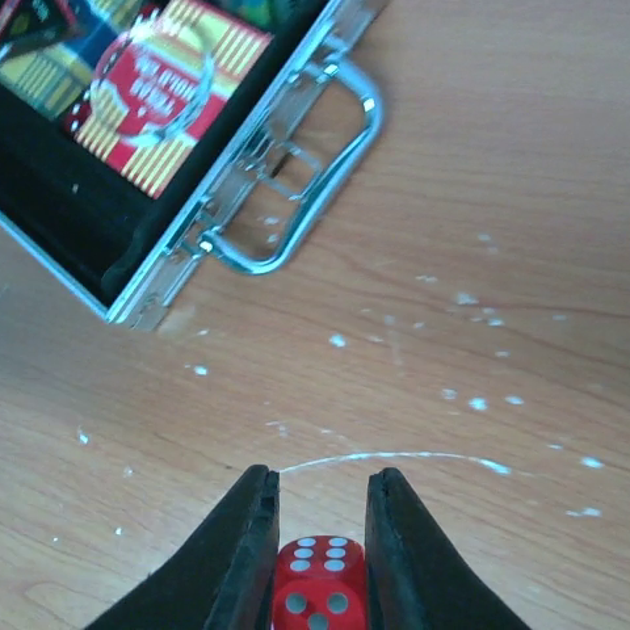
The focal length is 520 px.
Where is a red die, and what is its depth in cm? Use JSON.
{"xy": [319, 574], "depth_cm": 8.3}
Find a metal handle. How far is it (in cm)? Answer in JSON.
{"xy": [340, 68], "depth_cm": 22.4}
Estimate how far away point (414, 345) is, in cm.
21.6
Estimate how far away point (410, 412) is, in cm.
21.1
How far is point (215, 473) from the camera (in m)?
0.231
